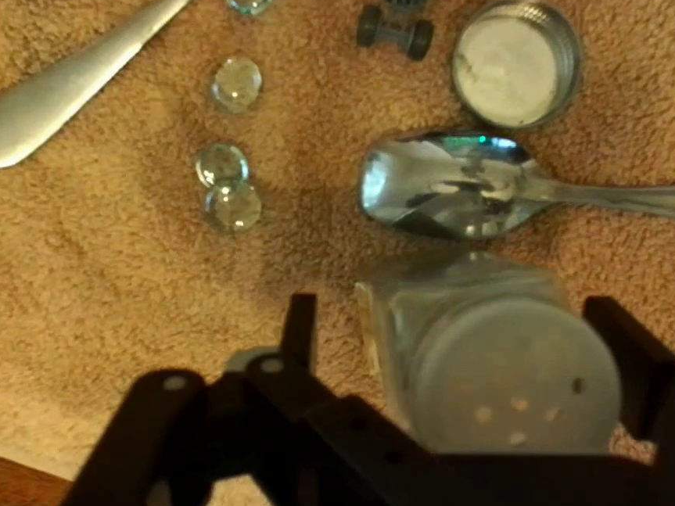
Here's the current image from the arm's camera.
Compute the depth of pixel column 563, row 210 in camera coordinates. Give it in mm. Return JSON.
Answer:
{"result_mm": 208}
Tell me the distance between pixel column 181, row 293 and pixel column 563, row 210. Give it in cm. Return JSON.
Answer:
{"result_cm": 14.1}
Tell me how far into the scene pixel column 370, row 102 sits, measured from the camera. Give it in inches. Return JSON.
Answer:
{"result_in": 8.0}
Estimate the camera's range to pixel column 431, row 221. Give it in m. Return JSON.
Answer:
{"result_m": 0.204}
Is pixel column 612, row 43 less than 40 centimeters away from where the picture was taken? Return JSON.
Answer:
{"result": true}
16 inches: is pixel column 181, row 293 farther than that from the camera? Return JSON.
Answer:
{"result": false}
